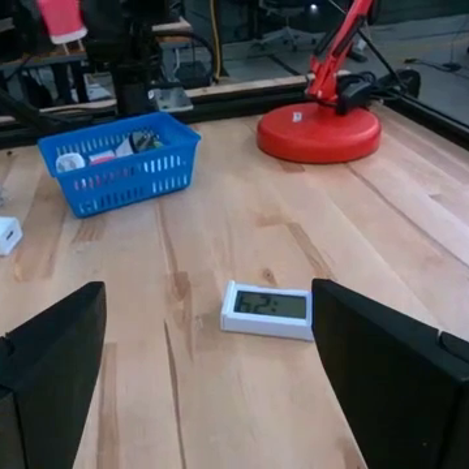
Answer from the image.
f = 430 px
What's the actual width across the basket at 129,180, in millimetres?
Around 139 mm.
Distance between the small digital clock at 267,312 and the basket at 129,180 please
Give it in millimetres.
Around 204 mm.
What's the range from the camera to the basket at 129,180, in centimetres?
Around 41.9 cm.
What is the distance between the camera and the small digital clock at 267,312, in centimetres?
Around 27.8 cm.
